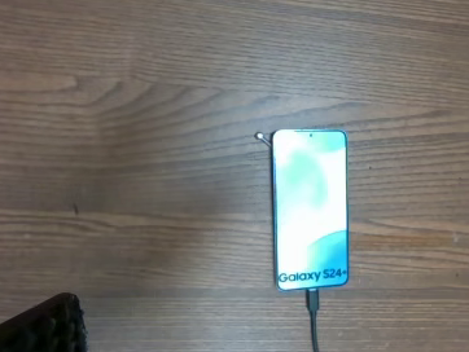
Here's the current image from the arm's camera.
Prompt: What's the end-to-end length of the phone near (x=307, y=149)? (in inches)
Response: 6.1 inches.

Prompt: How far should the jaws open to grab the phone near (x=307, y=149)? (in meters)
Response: 0.075 meters.

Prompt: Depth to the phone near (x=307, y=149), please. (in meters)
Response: 0.412 meters.

